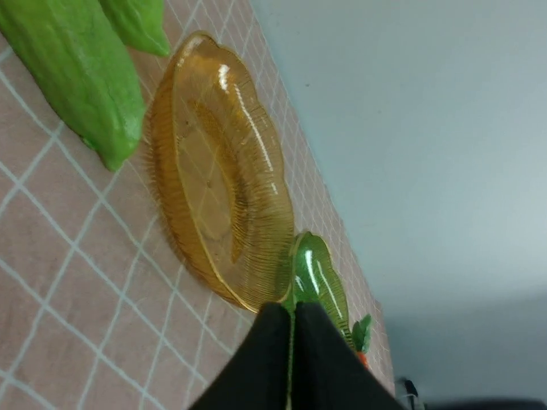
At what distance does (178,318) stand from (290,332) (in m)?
0.288

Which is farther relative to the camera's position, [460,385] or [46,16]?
[460,385]

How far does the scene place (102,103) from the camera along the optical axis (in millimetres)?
285

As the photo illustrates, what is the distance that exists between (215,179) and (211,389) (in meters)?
0.403

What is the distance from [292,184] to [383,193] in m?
0.262

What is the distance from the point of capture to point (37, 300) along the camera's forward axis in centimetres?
25.8

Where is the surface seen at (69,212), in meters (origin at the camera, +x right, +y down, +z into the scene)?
(-0.114, 0.004, 0.290)

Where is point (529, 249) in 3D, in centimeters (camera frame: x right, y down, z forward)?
(49.5, 8.6, 99.2)

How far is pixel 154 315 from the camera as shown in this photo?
0.346 m

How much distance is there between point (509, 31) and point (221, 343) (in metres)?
0.569

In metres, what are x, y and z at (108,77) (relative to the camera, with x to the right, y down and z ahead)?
(-0.090, -0.070, 0.284)

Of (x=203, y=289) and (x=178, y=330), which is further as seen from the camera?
(x=203, y=289)

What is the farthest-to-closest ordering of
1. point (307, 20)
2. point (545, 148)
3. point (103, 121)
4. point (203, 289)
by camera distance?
point (545, 148), point (307, 20), point (203, 289), point (103, 121)

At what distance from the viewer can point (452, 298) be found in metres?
1.145

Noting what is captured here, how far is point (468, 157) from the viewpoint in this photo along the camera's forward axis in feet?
2.806

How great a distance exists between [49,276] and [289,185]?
0.490m

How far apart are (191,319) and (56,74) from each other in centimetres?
20.0

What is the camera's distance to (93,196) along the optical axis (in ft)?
1.023

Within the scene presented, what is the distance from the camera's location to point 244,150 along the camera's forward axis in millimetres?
527

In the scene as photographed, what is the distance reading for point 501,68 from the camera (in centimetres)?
73.3

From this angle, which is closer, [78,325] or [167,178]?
[78,325]

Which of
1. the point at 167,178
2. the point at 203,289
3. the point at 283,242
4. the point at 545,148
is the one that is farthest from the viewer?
the point at 545,148

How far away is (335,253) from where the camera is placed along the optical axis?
914 millimetres
